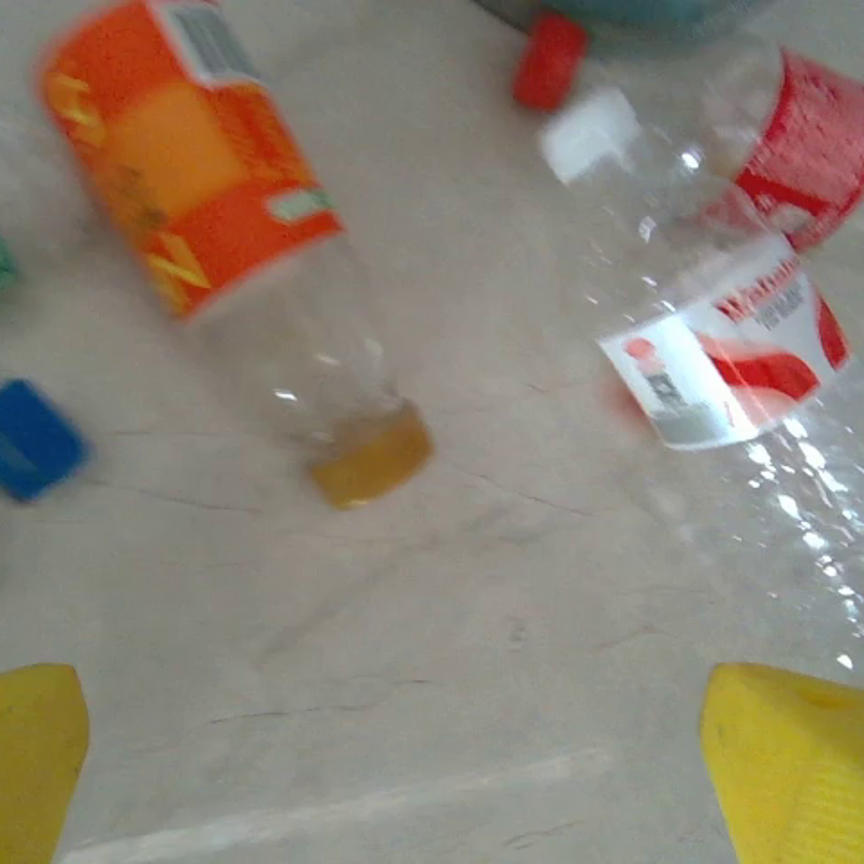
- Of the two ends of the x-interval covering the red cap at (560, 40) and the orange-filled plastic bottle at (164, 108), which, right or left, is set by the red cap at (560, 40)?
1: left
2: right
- 2
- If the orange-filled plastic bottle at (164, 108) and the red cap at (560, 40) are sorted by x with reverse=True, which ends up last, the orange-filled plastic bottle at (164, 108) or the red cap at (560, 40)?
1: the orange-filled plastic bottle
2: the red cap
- 1
